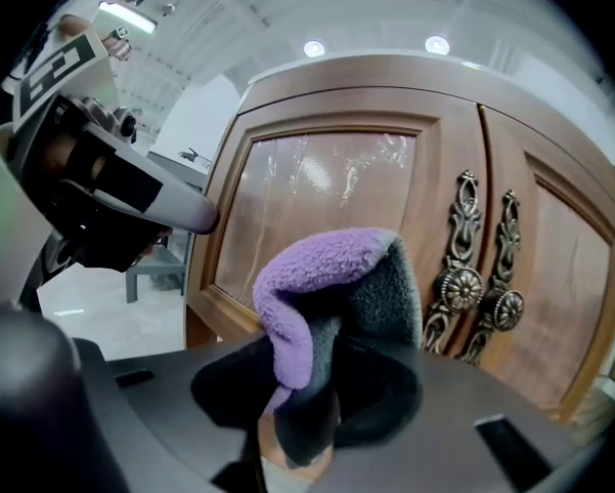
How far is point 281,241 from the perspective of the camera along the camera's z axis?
0.424 feet

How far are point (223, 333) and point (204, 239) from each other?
11.3cm

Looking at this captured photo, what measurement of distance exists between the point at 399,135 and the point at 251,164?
0.147m

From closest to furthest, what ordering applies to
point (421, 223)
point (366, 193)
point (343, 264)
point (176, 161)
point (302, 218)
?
point (343, 264), point (421, 223), point (366, 193), point (302, 218), point (176, 161)

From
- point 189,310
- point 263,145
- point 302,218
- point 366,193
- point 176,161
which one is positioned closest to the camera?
point 366,193

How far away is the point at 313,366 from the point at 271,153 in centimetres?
18.5

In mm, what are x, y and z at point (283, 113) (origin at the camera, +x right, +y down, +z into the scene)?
(-25, -144, 138)

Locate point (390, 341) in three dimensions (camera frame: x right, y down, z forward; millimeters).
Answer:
(43, 49, 65)

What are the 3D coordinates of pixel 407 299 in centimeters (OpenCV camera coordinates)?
(4.7, 2.5, 6.3)

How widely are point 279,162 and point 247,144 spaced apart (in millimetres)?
66

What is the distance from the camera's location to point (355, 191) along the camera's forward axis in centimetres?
10.6

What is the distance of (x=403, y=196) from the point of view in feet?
0.298

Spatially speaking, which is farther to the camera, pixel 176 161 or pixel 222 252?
pixel 176 161

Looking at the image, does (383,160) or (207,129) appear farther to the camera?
(207,129)

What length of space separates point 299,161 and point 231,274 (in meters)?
0.132

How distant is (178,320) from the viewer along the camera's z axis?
1.986 feet

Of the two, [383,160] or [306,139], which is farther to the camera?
[306,139]

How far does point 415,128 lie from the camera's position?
86 millimetres

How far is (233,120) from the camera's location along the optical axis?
0.577 ft

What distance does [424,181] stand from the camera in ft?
0.270

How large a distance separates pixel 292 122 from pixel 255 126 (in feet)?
0.180

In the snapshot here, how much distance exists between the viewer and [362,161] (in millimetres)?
105

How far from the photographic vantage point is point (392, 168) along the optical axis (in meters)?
0.095
